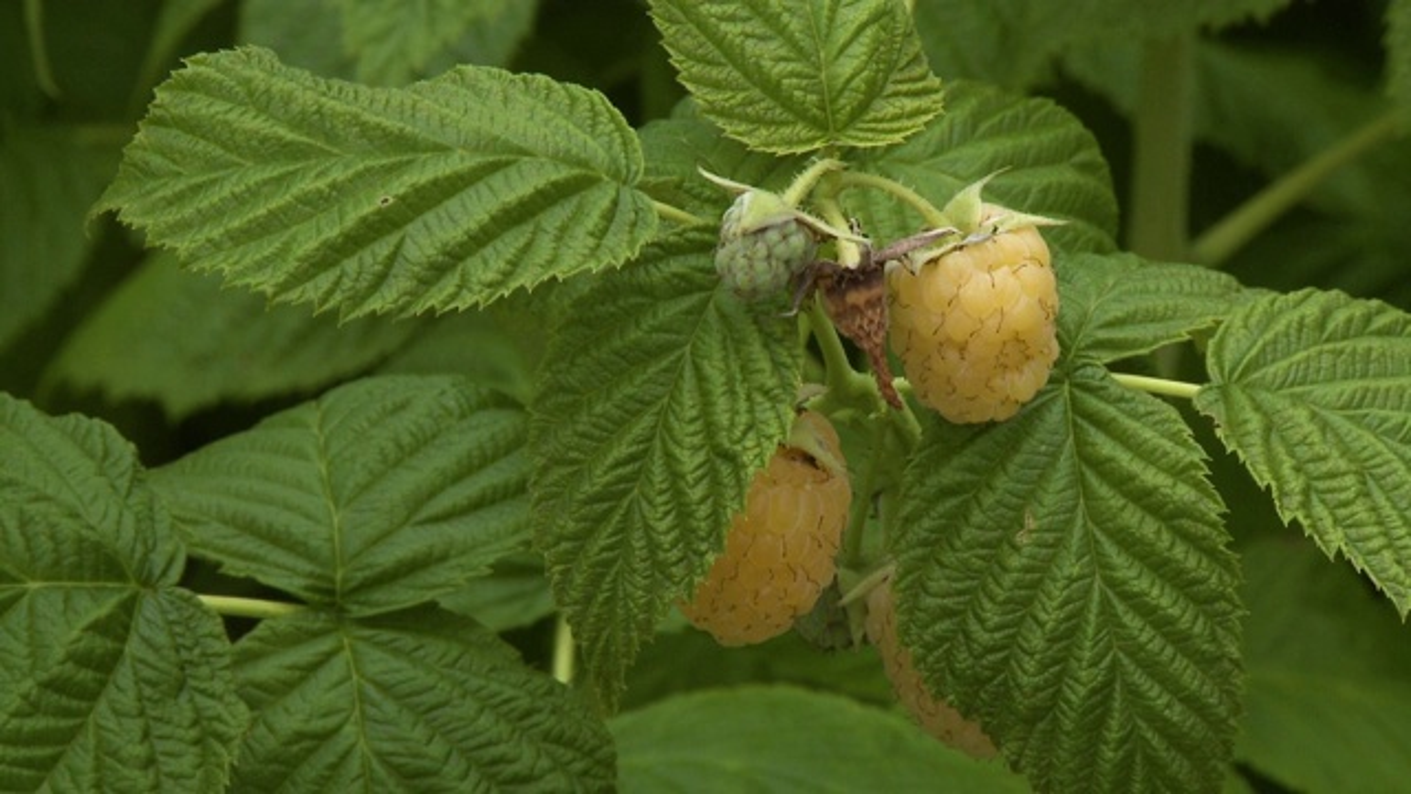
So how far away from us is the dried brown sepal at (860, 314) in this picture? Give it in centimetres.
31.2 centimetres
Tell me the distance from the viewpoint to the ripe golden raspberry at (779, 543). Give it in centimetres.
33.3 centimetres
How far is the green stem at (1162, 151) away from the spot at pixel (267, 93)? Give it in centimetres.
20.4 centimetres
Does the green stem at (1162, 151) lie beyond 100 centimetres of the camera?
No
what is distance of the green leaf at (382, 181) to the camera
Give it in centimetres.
33.1 centimetres
